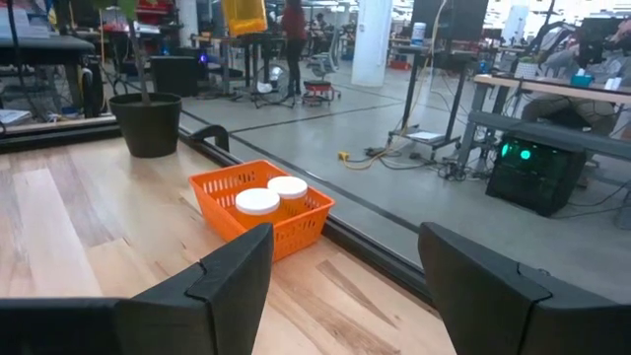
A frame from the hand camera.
sideways alignment to the basket at (218, 185): 139 mm to the left.
axial distance tip to the basket at (218, 185): 291 mm.
estimated depth of the white cap at (257, 201): 328 mm.
left/right shift for the white cap at (257, 201): 71 mm to the left.
